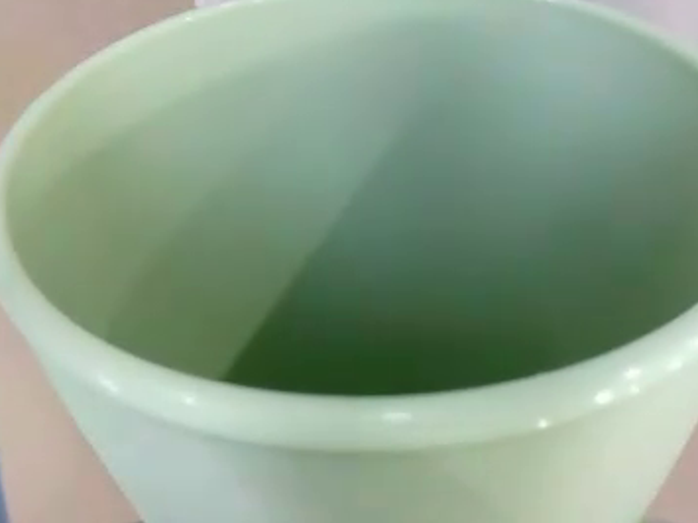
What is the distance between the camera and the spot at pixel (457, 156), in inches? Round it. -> Around 5 in.
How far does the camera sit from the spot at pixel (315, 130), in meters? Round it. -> The depth is 0.12 m.
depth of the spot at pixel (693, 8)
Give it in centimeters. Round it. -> Looks like 28 cm.
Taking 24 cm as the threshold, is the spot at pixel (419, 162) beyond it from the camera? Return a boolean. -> false
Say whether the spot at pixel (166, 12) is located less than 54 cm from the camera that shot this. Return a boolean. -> true
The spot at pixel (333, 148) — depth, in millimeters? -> Roughly 121 mm.
